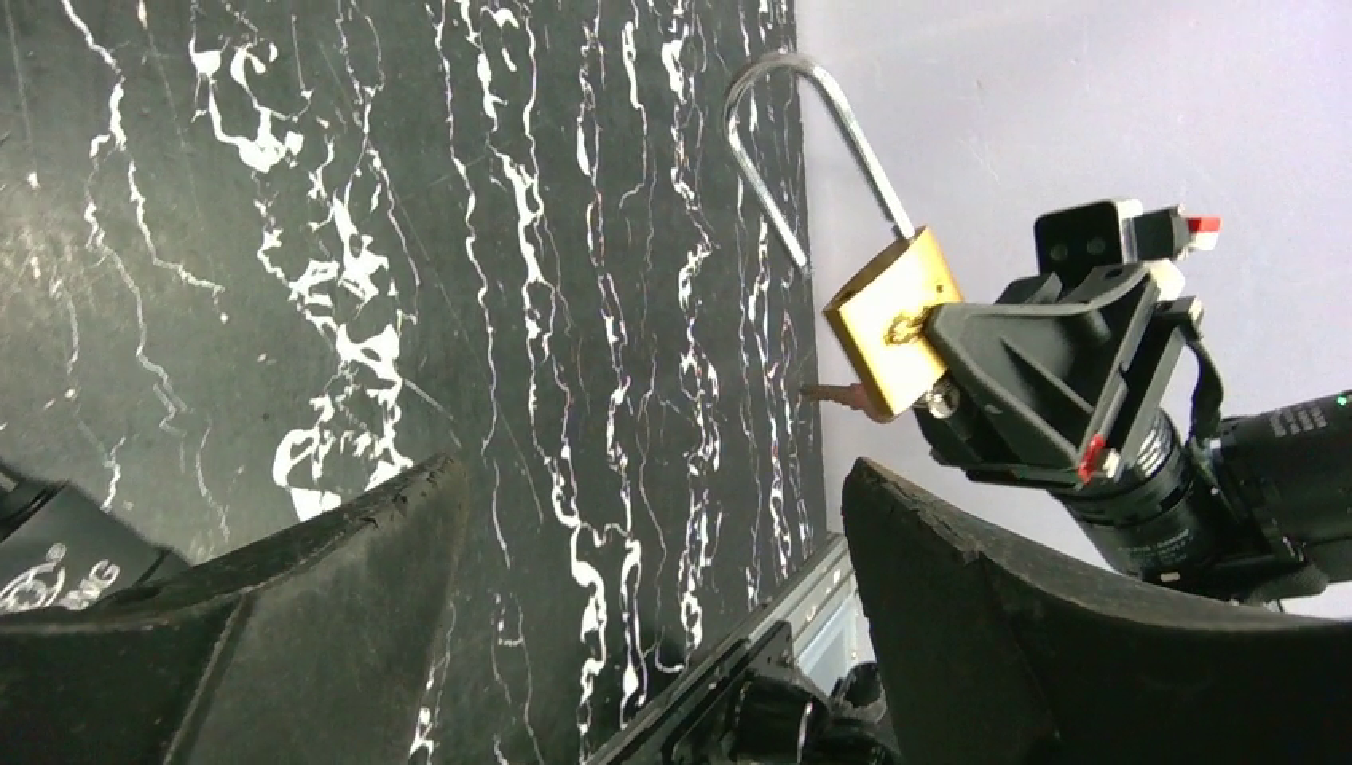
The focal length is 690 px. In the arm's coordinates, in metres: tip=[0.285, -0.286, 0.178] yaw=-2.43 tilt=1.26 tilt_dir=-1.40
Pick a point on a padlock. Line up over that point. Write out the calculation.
Padlock: at (893, 319)
Spot straight below the gripper: (252, 458)
Offset right in the picture ≈ 0.114 m
Offset up in the picture ≈ 0.048 m
Picture right, in the arm's axes = (cos(yaw), sin(yaw)) = (cos(-2.43), sin(-2.43)) = (-0.757, -0.653)
Picture up, in the arm's axes = (-sin(yaw), cos(yaw)) = (0.653, -0.757)
Move = offset right × picture right + offset up × picture up = 0.114 × (-0.757, -0.653) + 0.048 × (0.653, -0.757) = (-0.055, -0.111) m
New position = tip + move = (0.285, -0.286) + (-0.055, -0.111) = (0.230, -0.397) m
Distance to move = √((-0.055)² + (-0.111)²) = 0.124 m
Lined up before moving (within 0.02 m)? 0.124 ≥ 0.02, so no
